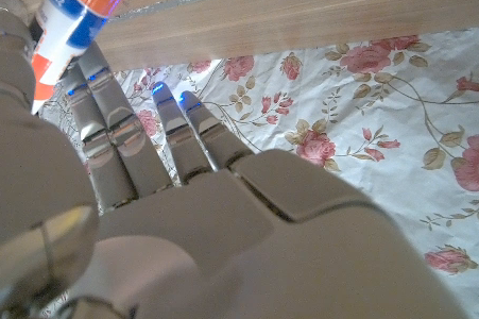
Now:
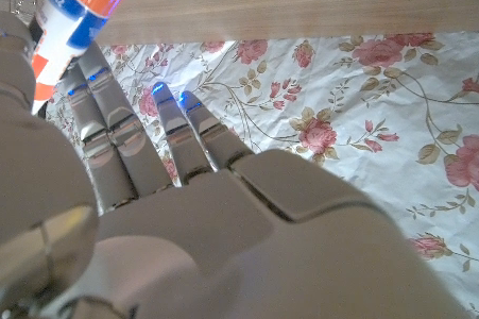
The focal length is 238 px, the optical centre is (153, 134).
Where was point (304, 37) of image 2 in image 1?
[289, 50]
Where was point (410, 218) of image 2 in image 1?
[425, 229]
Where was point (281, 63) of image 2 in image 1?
[270, 77]
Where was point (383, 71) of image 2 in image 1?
[374, 77]
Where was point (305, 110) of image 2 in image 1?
[299, 122]
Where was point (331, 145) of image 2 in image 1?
[331, 156]
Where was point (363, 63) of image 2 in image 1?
[352, 70]
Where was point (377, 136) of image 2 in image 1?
[377, 144]
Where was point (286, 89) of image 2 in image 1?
[277, 103]
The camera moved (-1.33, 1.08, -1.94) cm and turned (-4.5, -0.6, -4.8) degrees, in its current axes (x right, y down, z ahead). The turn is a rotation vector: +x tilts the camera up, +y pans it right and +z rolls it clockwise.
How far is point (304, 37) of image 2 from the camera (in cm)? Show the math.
Match in image 1: (289, 50)
Lens distortion: small, but non-square pixels can throw off triangulation
Estimated depth: about 45.7 cm
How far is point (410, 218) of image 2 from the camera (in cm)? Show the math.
Match in image 1: (425, 229)
Lens distortion: small, but non-square pixels can throw off triangulation
Estimated depth: about 35.9 cm
